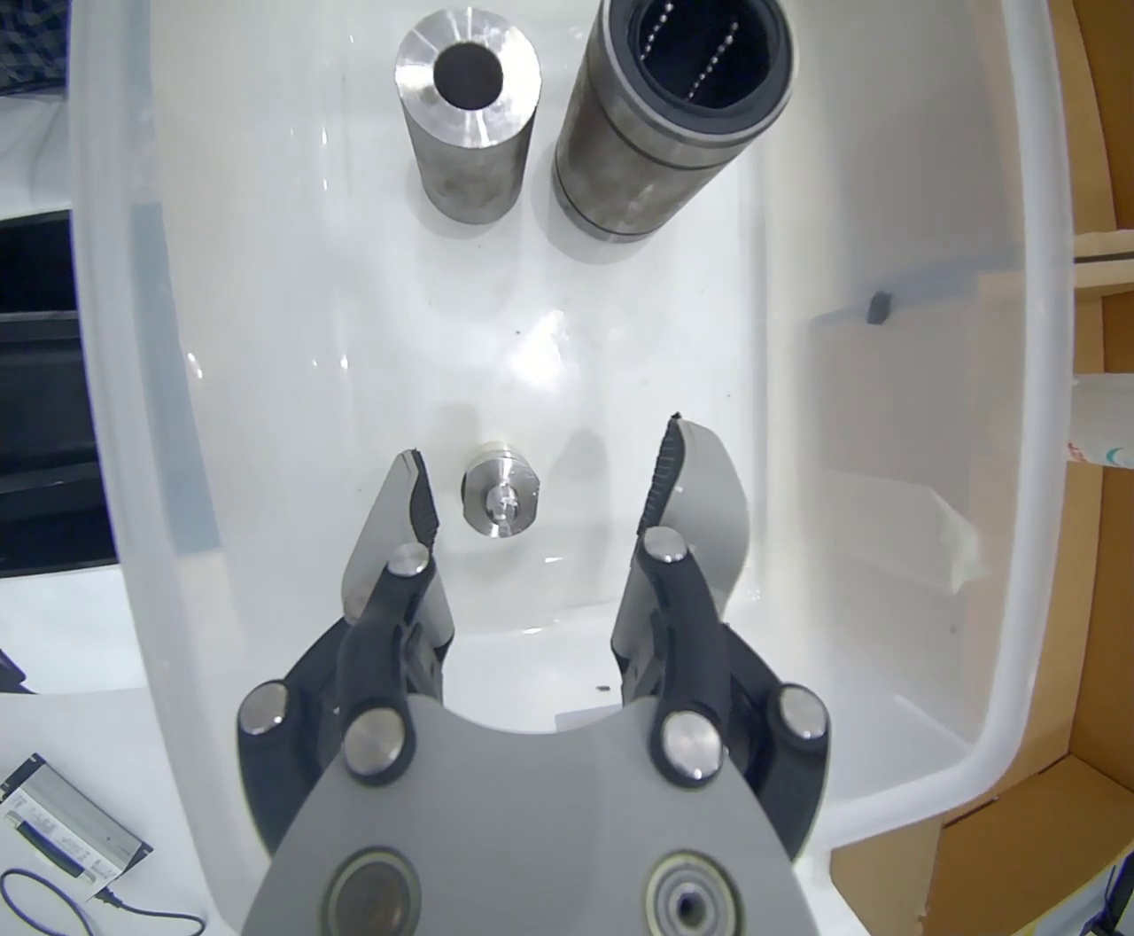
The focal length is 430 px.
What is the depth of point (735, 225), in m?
0.173
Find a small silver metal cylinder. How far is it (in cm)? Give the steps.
Pixel: (466, 73)
Edge pixels: (408, 131), (538, 96)
Apparent size = sqrt((538 - 408)^2 + (131 - 96)^2) = 135 px
Physical size: about 3.6 cm
Distance = focal length * physical size / apparent size = 430 * 3.6 / 135 = 11.5 cm
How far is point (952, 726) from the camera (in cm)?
10.8
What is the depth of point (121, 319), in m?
0.062
